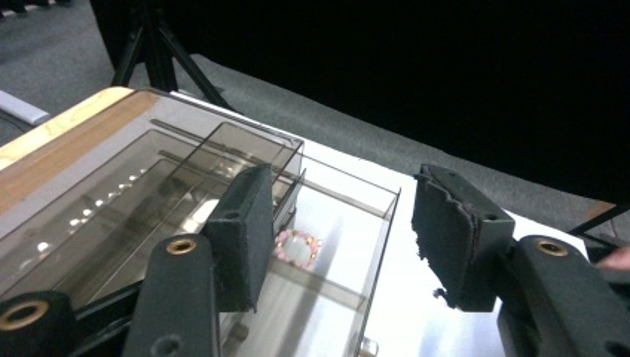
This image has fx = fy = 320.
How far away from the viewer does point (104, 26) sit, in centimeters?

109.8 cm

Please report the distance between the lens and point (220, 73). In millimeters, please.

1559 mm

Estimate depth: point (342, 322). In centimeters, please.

24.3 cm

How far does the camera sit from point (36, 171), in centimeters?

18.6 cm

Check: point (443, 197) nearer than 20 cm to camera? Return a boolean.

True

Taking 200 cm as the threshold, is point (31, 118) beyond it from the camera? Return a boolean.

False

